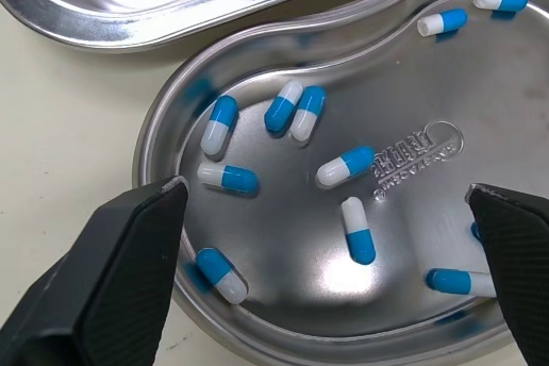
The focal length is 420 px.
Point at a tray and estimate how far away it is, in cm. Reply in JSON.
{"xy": [521, 103], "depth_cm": 15.3}
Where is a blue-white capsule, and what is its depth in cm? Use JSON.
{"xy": [223, 117], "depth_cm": 14.0}
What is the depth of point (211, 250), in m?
0.13
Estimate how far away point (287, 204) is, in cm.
14.1
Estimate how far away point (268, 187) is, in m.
0.14
